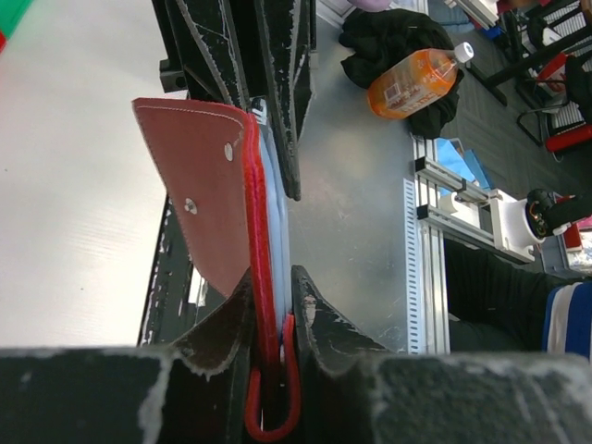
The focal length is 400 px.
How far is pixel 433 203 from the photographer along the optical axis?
0.885 metres

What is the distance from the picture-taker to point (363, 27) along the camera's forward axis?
2.629 feet

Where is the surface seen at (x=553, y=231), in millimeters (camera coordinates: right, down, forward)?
(597, 23, 942)

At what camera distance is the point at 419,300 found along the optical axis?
2.515 feet

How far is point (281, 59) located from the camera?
0.147 m

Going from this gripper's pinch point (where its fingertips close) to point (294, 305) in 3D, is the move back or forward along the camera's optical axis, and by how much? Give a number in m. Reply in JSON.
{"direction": "back", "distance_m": 0.045}

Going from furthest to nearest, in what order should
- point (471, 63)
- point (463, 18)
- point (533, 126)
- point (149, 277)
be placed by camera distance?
point (533, 126)
point (471, 63)
point (463, 18)
point (149, 277)

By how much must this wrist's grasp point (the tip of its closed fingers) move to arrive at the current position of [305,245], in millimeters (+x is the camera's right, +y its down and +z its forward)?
(22, 18, 480)

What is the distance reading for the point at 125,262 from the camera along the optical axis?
0.458m

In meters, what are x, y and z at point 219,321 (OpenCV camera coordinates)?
(-0.018, 0.023, 0.092)

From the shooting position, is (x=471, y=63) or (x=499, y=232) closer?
(x=499, y=232)

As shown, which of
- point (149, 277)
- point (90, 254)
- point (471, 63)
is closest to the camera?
point (90, 254)

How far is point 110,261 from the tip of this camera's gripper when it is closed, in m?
0.364

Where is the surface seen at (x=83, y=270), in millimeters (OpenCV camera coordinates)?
(-234, 53, 429)

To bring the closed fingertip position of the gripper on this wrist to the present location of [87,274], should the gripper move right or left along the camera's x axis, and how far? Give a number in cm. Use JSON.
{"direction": "left", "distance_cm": 22.3}

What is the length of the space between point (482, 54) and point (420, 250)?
3.510 meters

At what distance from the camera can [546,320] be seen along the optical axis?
965 mm

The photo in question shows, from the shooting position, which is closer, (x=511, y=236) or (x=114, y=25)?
(x=114, y=25)

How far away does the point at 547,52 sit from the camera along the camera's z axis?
11.034 feet

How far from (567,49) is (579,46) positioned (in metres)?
0.209

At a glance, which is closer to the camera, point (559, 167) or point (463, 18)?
point (463, 18)

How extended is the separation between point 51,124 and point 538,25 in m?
4.908

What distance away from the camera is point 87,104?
0.478m

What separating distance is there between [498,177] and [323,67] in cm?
276.2

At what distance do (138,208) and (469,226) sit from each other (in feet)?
2.365

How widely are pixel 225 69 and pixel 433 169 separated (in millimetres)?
801

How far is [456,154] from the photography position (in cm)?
232.2
